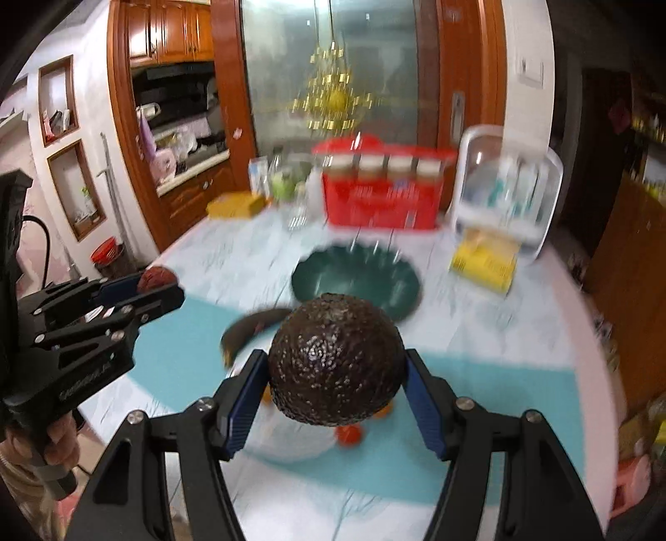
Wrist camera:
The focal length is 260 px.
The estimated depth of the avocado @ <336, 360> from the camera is 4 inches.
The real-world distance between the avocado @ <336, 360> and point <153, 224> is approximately 61 inches.
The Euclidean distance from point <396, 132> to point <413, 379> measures 30 inches.
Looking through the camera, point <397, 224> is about 24 inches away.
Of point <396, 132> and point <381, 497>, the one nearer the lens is point <381, 497>.
